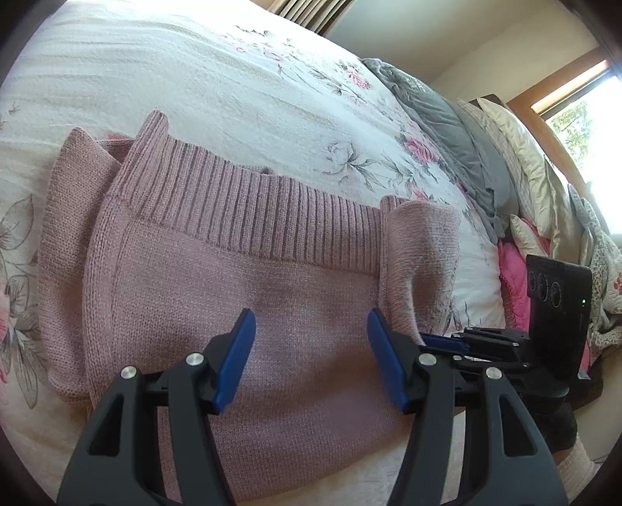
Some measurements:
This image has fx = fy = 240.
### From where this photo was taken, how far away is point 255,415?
0.132 meters

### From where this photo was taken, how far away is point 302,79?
0.340 meters

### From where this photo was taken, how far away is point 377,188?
0.306 meters

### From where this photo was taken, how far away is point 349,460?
0.153 meters

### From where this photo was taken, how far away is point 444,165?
0.553 meters

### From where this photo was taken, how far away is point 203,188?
0.158 meters

